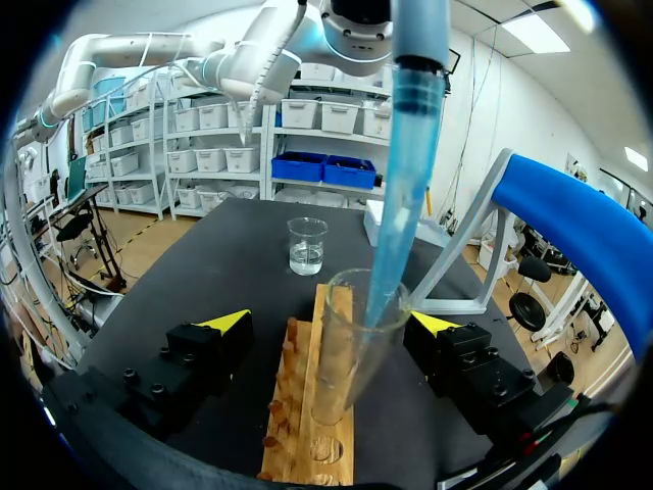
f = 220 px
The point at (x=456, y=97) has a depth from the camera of 1.684 meters.
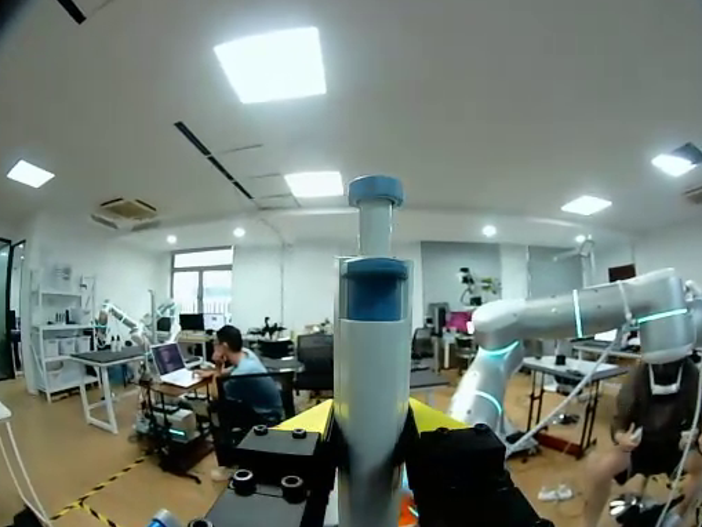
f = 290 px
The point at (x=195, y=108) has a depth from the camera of 1.669 meters.
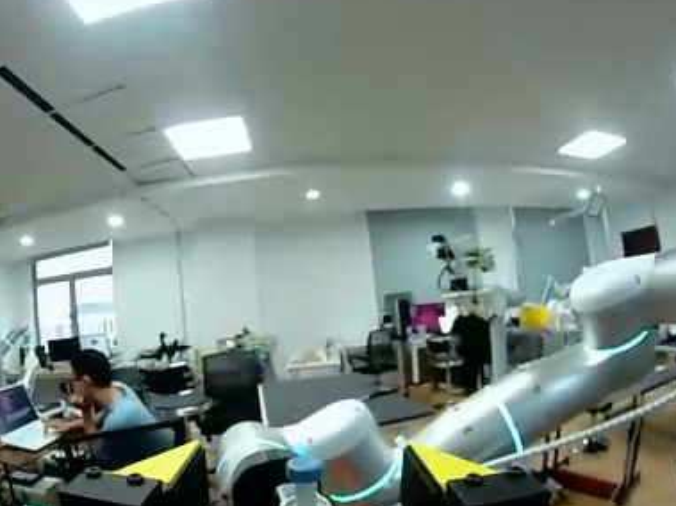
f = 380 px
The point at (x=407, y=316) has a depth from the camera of 4.921 meters.
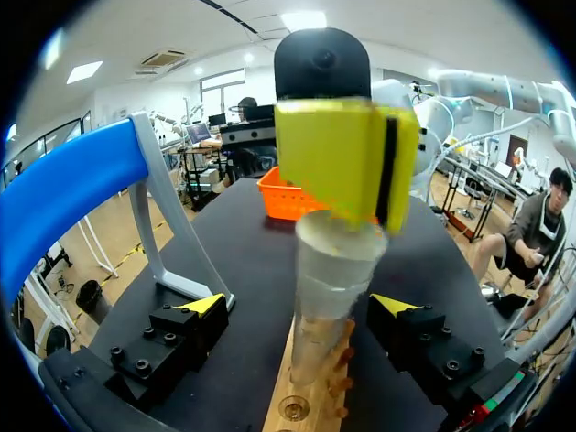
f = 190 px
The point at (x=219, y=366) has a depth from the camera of 0.173 meters.
